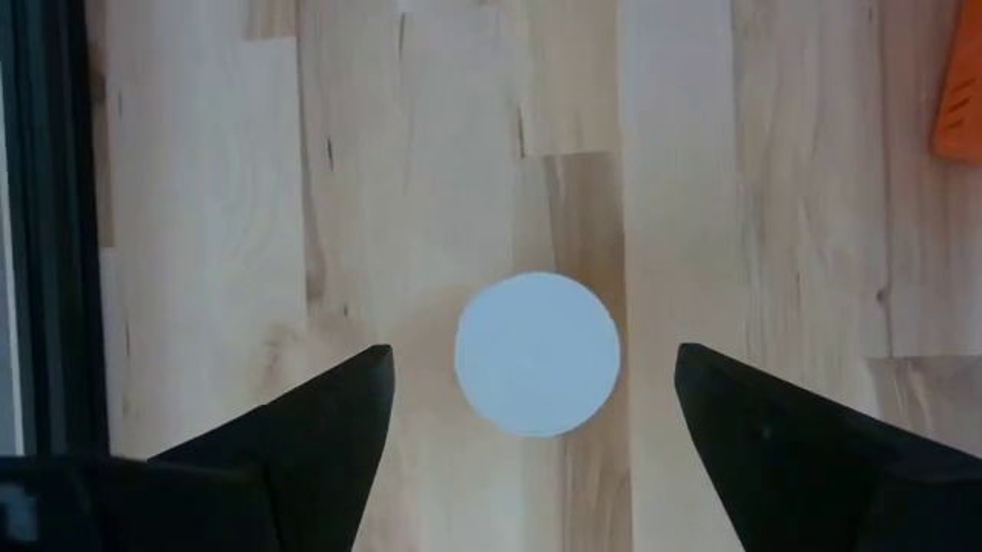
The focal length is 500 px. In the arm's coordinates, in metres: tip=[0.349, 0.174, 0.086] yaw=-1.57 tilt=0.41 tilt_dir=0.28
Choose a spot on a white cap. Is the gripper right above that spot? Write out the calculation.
White cap: pixel (537, 354)
Where the gripper would land: (544, 356)
Gap right in the image ~ -0.002 m
Gap up in the image ~ 0.000 m
Image right, in the arm's axes = (cos(yaw), sin(yaw)) = (cos(-1.57), sin(-1.57)) = (0.001, -1.000)
Image up, in the arm's axes = (-sin(yaw), cos(yaw)) = (1.000, 0.001)
Move = gap right * image right + gap up * image up = -0.002 * (0.001, -1.000) + 0.000 * (1.000, 0.001) = (0.000, 0.002) m
Target = tip + move = (0.349, 0.174) + (0.000, 0.002) = (0.349, 0.176) m
Length of the move = sqrt(0.000**2 + 0.002**2) = 0.002 m
Lined up (within 0.02 m)? 0.002 < 0.02, so yes
